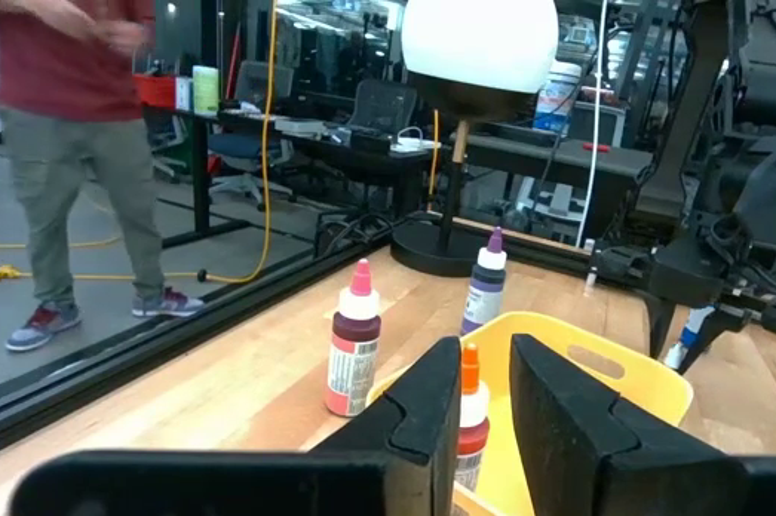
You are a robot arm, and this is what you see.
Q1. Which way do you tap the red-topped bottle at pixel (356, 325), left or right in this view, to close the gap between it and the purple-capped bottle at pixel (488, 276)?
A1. right

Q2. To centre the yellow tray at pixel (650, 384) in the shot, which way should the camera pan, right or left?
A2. right

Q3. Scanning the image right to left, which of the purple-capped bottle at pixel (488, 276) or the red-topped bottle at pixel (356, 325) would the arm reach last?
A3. the red-topped bottle

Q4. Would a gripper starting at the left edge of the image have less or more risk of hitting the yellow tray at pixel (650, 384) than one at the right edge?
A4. less

